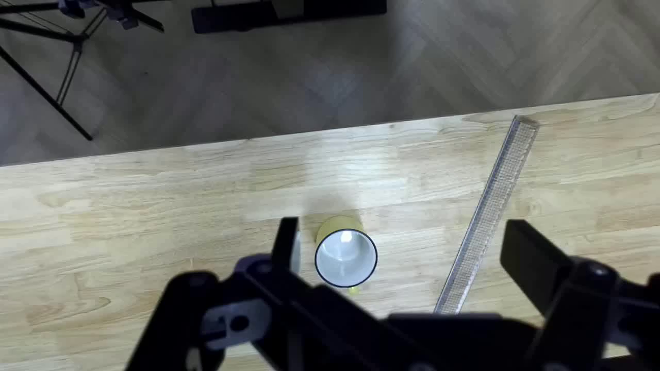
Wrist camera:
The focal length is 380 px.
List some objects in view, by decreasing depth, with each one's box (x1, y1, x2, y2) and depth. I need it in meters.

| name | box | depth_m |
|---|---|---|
| yellow enamel mug | [315, 216, 378, 288] | 0.655 |
| clear plastic ruler | [434, 116, 539, 314] | 0.638 |

